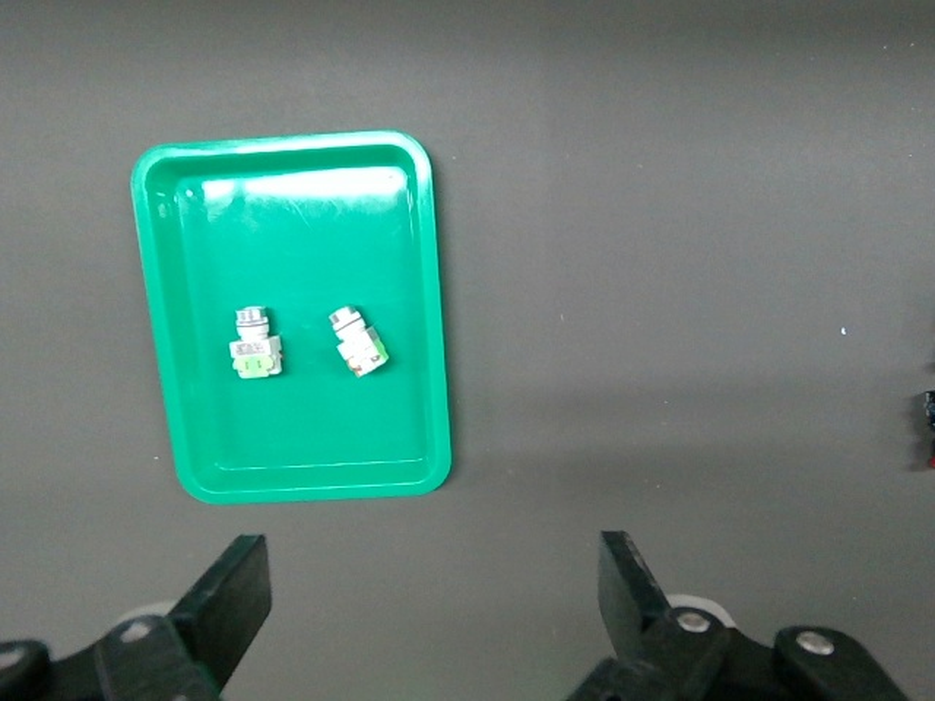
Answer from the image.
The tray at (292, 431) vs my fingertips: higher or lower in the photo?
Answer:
higher
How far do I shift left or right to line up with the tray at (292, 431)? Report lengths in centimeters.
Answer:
left: 16.7
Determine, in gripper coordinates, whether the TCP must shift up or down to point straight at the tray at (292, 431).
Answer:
down
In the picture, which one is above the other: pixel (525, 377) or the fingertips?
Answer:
pixel (525, 377)
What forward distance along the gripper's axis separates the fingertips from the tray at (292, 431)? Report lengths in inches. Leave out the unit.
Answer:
15.4
